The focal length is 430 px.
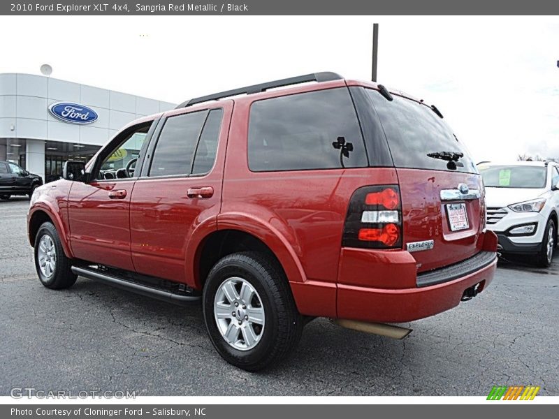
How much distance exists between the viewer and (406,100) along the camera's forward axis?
10.6ft

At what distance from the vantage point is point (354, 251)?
2.51m

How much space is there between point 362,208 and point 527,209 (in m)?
5.21

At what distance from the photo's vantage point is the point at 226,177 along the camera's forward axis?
3.18m

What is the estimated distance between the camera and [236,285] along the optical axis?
3.09m

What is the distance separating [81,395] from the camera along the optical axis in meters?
2.71

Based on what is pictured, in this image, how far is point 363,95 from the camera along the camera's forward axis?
108 inches

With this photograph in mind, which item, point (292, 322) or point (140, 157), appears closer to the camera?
point (292, 322)

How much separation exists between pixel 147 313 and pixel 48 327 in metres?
0.87

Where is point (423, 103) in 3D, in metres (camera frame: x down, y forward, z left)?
(-0.87, 3.53, -1.17)

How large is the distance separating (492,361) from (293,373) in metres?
1.51

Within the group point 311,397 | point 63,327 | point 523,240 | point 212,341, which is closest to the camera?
point 311,397

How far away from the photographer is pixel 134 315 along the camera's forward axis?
4211 millimetres

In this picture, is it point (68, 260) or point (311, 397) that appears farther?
point (68, 260)

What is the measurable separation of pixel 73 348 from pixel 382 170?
270cm

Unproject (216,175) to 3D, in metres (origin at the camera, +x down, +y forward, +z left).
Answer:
(-0.25, 3.24, 0.47)

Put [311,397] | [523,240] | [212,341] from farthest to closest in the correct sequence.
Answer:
[523,240]
[212,341]
[311,397]

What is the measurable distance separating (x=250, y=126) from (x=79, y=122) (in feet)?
90.0

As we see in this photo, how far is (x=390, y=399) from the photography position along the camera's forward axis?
105 inches

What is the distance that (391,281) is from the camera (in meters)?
2.44

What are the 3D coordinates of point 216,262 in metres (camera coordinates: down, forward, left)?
(0.42, 3.44, 0.50)

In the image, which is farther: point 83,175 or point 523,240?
point 523,240

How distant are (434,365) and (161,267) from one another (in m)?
2.26
